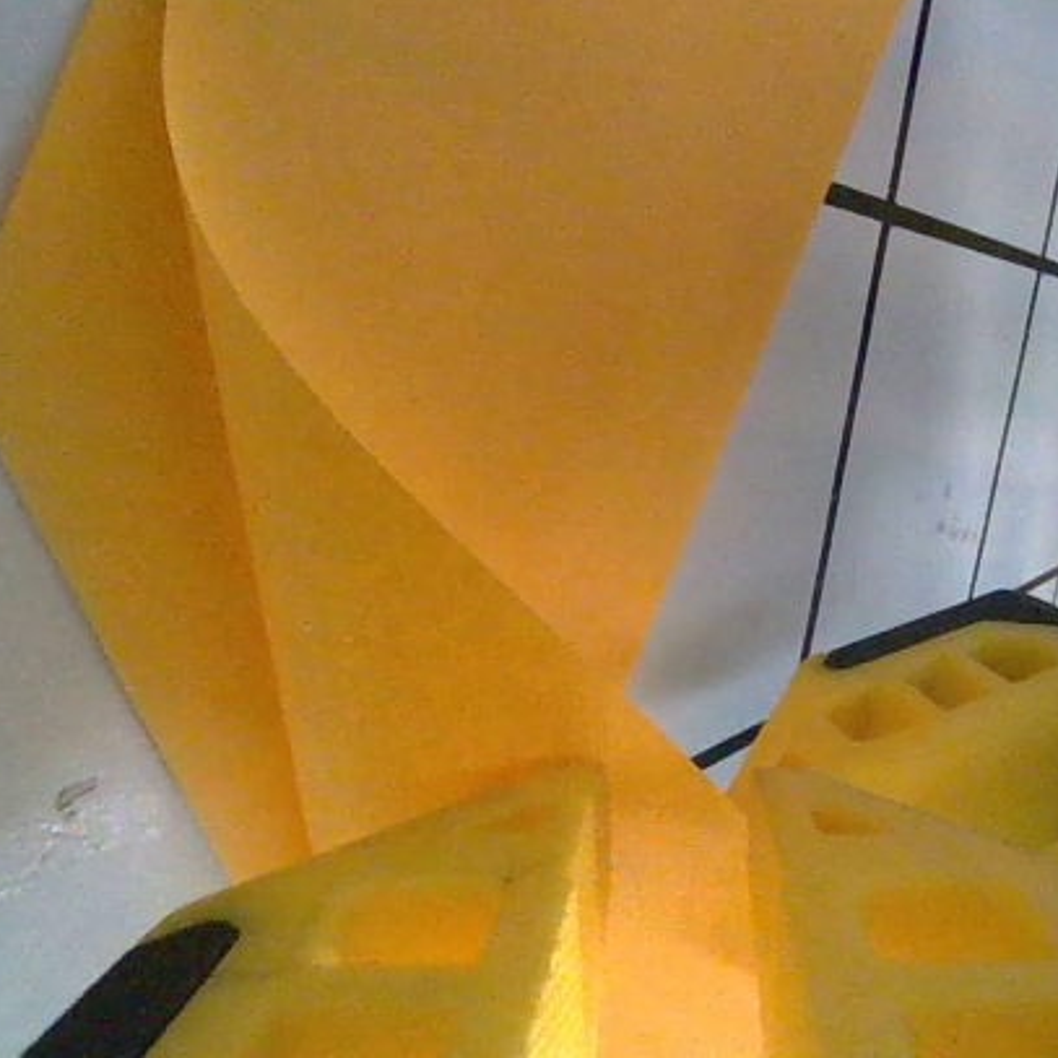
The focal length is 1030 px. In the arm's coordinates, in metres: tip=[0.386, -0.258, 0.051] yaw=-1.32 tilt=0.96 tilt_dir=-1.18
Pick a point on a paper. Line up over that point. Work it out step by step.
Paper: at (357, 341)
Going straight down, the gripper lands at: (676, 814)
Gap right in the picture ≈ 0.000 m
Gap up in the picture ≈ 0.038 m
Picture right, in the arm's axes = (cos(yaw), sin(yaw)) = (cos(-1.32), sin(-1.32)) = (0.248, -0.969)
Picture up, in the arm's axes = (-sin(yaw), cos(yaw)) = (0.969, 0.248)
Move = gap right × picture right + gap up × picture up = 0.000 × (0.248, -0.969) + 0.038 × (0.969, 0.248) = (0.037, 0.009) m
New position = tip + move = (0.386, -0.258) + (0.037, 0.009) = (0.423, -0.249) m
Length of the move = √(0.037² + 0.009²) = 0.038 m
Already lined up (within 0.02 m)? 0.038 ≥ 0.02, so no
